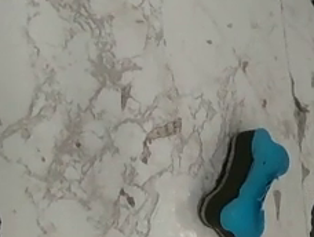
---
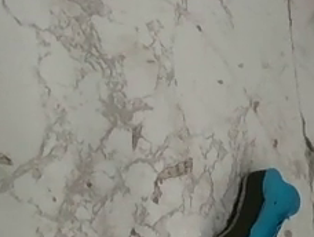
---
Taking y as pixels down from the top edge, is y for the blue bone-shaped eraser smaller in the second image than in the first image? No
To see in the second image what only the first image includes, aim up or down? Down
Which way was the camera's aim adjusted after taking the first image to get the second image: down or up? Up
